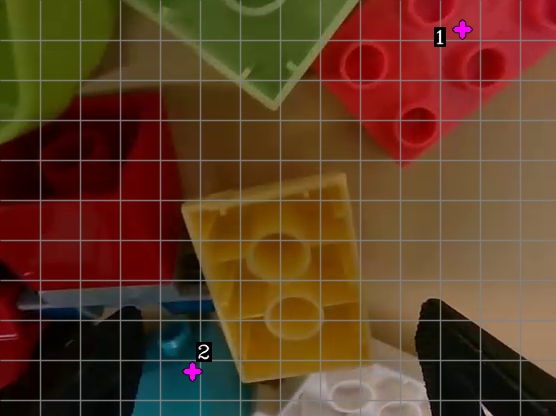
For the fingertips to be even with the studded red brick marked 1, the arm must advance 1.1 centimetres.
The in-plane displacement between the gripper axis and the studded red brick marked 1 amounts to 3.5 centimetres right and 6.6 centimetres up.
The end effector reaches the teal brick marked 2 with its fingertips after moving 2.3 centimetres left, 1.7 centimetres down and 0.0 centimetres forward.
